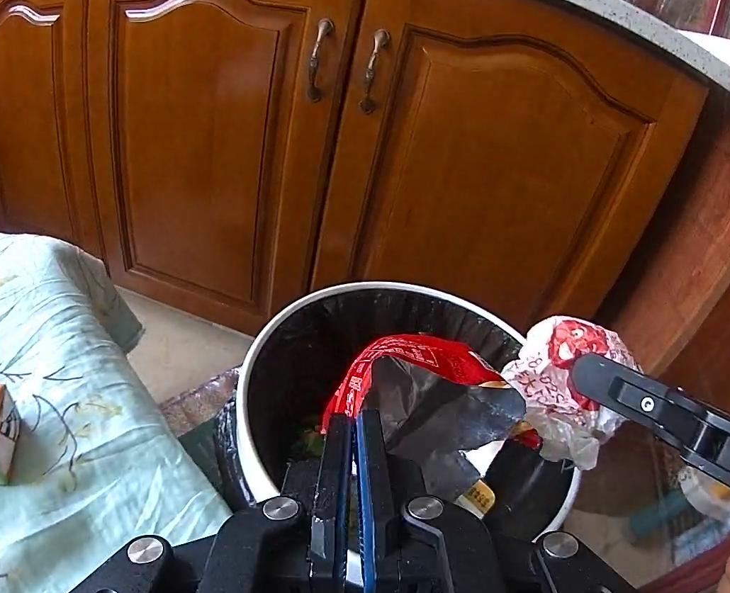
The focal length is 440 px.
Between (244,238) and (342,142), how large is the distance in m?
0.23

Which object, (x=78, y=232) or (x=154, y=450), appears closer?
(x=154, y=450)

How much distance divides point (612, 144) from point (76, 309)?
572 millimetres

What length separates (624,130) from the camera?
0.44 meters

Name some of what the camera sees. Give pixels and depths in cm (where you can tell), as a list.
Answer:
- red snack bag (426, 385)
- pale green floral cloth (13, 555): 12.4 cm
- white-rimmed trash bin (297, 314): 25.5 cm

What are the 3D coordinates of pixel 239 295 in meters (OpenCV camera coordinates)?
(-0.222, -0.002, 0.750)

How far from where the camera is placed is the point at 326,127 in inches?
20.76

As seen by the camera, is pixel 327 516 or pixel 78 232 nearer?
pixel 327 516

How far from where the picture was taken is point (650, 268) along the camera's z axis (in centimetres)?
56.7

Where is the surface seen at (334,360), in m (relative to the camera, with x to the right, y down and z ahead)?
(-0.021, 0.044, 0.297)

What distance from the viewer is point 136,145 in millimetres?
608

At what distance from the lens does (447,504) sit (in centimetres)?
7.7

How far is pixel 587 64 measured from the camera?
0.41m

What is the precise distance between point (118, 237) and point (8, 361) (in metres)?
0.61

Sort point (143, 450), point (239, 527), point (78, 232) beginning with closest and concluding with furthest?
point (239, 527)
point (143, 450)
point (78, 232)

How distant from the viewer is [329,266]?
66.9 centimetres

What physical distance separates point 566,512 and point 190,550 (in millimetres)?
185

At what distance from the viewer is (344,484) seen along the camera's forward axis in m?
0.09
